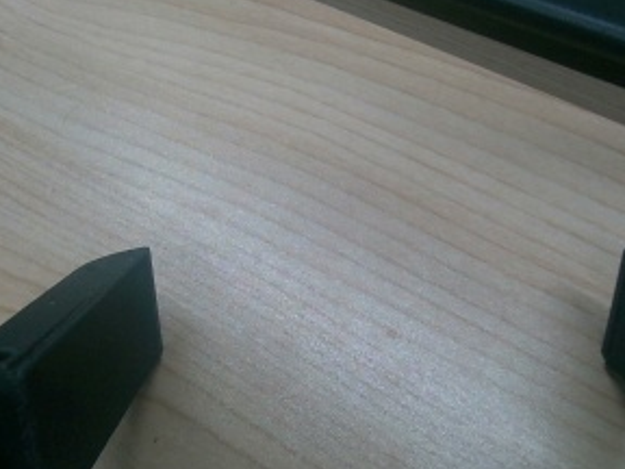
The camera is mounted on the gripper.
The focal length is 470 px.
How far does the camera sit from the point at 7,90 in centimeters? Roughly is fine. Answer in a sentence.
That's 14 centimeters.
Which is nearer in depth, the point at 563,22 or the point at 472,265? Answer in a sentence.
The point at 472,265 is the nearer one.
What is the distance between the camera and the point at 482,181 in centimeters? Roughly is fine. Tell me briefly.
Maybe 12 centimeters.
I'm trying to figure out if the point at 604,100 or the point at 322,446 is closer to the camera. Which? Answer in a sentence.
That would be the point at 322,446.
